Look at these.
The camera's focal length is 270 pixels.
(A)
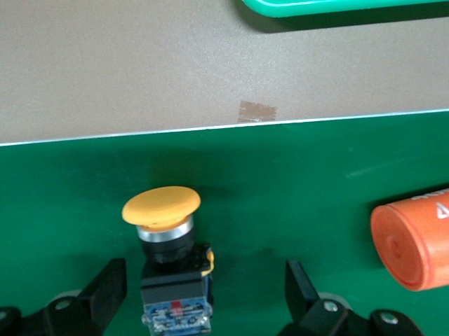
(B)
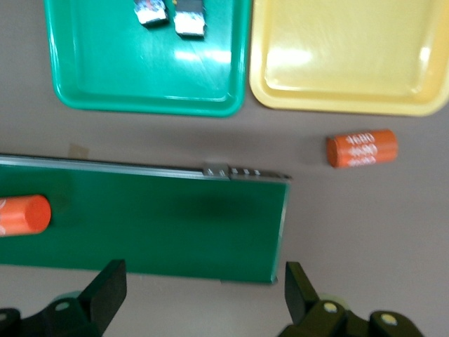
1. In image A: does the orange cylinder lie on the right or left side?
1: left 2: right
2
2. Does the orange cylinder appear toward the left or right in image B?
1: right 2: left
2
